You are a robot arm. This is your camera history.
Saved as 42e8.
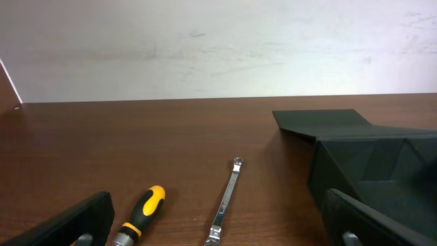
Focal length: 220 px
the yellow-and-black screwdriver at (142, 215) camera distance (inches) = 10
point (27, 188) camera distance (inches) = 13
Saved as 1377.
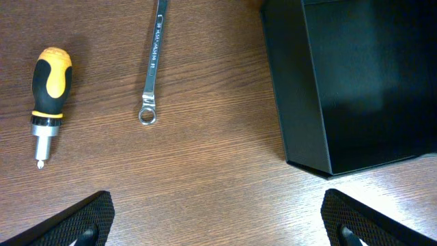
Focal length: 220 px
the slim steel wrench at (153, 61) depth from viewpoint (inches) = 9
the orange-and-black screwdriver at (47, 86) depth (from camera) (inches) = 8
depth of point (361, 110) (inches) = 10
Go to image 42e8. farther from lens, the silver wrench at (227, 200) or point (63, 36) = point (63, 36)
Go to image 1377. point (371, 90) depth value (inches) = 10
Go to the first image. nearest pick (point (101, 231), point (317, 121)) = point (101, 231)
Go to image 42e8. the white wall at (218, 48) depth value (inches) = 22
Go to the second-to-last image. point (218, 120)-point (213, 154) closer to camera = point (213, 154)
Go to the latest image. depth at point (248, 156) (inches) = 10
